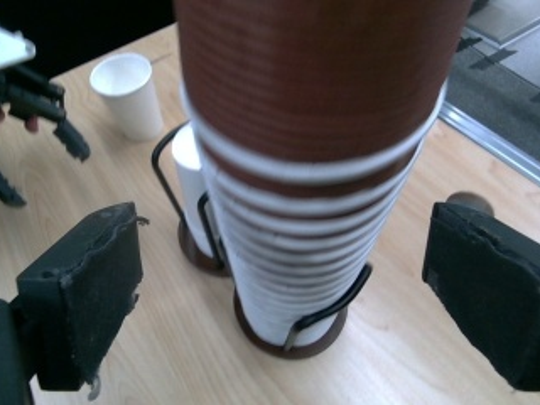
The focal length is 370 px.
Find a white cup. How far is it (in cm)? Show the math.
Location: (120, 78)
Edge pixels: (116, 54), (134, 138)
Span in the image = sqrt((134 - 116)**2 + (138 - 54)**2) = 86 px
Real span ~ 10.6 cm
Depth = focal length * real span / span in the image = 370 * 10.6 / 86 = 45.6 cm
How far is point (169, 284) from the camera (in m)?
0.378
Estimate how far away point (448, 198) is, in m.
0.410
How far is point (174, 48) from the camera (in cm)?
61.0
